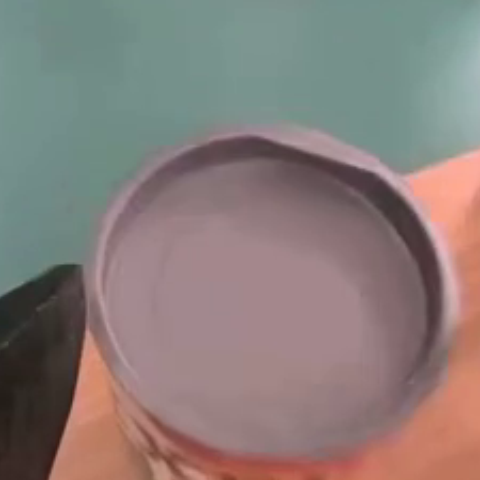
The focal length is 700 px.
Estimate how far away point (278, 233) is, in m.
0.12
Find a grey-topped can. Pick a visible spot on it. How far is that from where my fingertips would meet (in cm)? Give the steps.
Where the fingertips would meet: at (309, 307), depth ≈ 10.9 cm
Grey-topped can: at (269, 293), depth ≈ 11.5 cm
Ahead = object depth - fingertip depth = 11.5 - 10.9 = 0.6 cm
Right of the fingertips ≈ -0.6 cm
Down from the fingertips ≈ -0.1 cm
Straight-line distance = √(ahead² + right² + down²) = √(0.6² + (-0.6)² + (-0.1)²) = 0.9 cm
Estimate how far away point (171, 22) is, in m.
0.34
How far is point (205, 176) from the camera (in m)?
0.12
